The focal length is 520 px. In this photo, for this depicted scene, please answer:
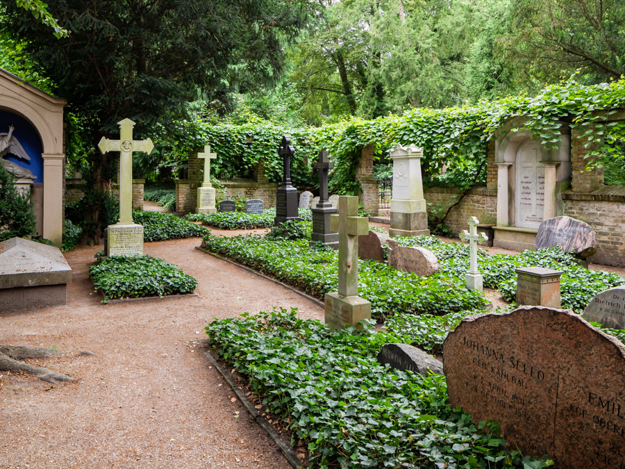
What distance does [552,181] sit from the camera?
12.0 meters

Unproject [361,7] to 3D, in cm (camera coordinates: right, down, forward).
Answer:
(244, -1133, 2622)

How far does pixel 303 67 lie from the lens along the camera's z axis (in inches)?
1187

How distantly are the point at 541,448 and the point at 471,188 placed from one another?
12.3 m

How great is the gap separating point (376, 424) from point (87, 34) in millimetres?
10919

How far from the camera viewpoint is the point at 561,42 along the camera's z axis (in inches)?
557

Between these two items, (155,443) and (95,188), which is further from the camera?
(95,188)

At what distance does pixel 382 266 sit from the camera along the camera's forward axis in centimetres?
897

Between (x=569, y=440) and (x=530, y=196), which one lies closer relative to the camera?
(x=569, y=440)

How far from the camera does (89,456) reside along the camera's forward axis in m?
3.26

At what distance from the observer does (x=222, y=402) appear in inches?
163

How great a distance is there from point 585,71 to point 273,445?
1466cm

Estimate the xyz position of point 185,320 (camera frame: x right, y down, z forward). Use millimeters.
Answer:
(-1616, 1091, 6574)

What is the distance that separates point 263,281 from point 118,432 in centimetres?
545

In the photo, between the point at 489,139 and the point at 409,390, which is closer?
the point at 409,390

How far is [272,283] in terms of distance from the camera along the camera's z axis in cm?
880

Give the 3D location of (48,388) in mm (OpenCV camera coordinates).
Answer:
(-2187, 1279, 4272)

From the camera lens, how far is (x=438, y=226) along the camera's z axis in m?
15.1

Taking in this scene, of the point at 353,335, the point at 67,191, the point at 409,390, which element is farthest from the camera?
the point at 67,191

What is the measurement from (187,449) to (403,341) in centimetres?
246

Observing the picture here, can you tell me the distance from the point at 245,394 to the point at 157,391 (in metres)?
0.77

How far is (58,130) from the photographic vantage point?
11239 mm

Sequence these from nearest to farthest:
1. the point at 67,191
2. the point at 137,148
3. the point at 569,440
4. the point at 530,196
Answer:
the point at 569,440 → the point at 137,148 → the point at 530,196 → the point at 67,191
